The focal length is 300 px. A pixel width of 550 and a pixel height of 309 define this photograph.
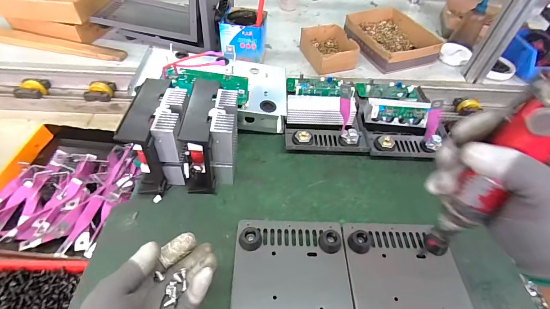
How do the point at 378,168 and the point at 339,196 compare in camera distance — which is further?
the point at 378,168

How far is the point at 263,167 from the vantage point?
52.2 cm

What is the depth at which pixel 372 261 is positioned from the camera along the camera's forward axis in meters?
0.41

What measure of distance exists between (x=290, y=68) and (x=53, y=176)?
0.54 m

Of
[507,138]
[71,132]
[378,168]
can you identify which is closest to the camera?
[507,138]

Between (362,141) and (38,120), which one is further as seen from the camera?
(38,120)

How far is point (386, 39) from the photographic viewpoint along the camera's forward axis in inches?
30.83

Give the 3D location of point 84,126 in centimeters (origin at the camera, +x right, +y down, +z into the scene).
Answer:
(-42.5, -6.3, 66.7)

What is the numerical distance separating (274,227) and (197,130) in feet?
0.57

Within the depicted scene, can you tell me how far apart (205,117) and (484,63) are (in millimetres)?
659

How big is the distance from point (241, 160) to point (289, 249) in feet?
0.62

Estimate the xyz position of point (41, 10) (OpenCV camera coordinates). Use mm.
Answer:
(-541, -334, 693)

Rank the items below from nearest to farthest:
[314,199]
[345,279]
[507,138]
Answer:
[507,138], [345,279], [314,199]

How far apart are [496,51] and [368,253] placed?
56.9cm

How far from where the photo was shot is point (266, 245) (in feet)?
1.35

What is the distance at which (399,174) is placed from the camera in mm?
530

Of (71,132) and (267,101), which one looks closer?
(267,101)

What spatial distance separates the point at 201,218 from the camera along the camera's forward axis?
0.45 metres

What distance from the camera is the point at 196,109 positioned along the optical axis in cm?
42.4

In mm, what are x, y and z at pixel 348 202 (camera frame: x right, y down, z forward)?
(119, 78, 484)

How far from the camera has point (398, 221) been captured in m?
0.45

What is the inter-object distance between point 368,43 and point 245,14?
310mm

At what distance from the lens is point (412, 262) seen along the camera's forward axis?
41.5 cm
